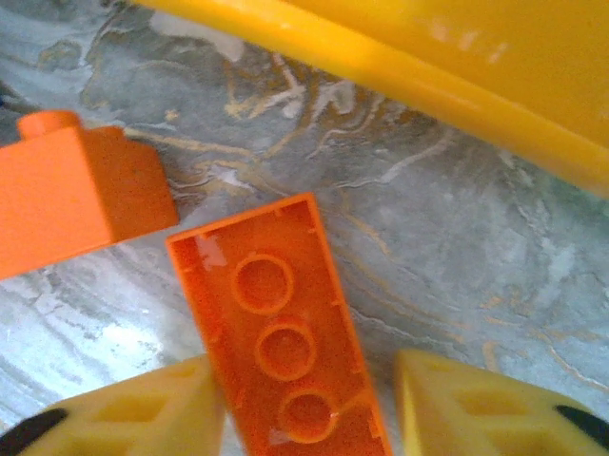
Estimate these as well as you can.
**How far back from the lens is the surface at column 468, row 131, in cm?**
around 6.1 cm

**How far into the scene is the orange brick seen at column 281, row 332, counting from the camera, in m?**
around 0.086 m

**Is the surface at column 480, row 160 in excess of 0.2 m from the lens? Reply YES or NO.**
NO

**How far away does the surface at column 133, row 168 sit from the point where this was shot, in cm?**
around 7.2 cm

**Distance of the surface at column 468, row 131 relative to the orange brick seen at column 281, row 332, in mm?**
around 57 mm

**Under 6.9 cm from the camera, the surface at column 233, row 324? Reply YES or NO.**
NO

